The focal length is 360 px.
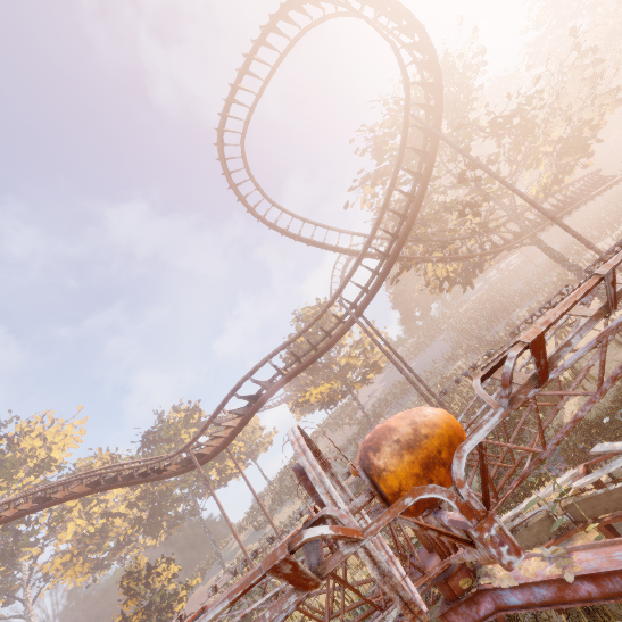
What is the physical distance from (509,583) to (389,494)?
415cm

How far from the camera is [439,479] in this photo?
5.61 ft

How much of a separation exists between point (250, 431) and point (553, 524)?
58.7 metres

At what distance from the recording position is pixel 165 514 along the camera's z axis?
4307 cm

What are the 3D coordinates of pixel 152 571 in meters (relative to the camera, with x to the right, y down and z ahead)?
(-11.66, 19.23, 27.60)

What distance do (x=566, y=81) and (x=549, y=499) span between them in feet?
74.9

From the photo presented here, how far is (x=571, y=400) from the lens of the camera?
46.6ft

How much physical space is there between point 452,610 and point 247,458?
64.2m

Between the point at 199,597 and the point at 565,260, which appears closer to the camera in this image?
the point at 565,260

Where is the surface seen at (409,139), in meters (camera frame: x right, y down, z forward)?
(6.56, -11.36, 23.62)

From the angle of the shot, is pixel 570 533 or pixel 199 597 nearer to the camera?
pixel 570 533

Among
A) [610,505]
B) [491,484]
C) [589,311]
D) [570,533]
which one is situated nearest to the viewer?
[589,311]

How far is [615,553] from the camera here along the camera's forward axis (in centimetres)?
427

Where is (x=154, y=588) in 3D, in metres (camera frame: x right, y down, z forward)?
(-11.50, 20.36, 27.45)

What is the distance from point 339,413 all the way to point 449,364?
29048 millimetres

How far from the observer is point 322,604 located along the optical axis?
16.3 m

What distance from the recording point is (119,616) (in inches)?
1047

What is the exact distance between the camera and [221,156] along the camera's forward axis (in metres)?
21.5

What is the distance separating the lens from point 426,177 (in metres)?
14.9

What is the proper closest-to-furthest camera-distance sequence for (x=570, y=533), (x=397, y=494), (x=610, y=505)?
(x=397, y=494), (x=610, y=505), (x=570, y=533)

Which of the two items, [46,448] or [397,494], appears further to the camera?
[46,448]

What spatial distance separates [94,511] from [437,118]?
58.0m

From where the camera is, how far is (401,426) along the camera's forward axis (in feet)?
6.02
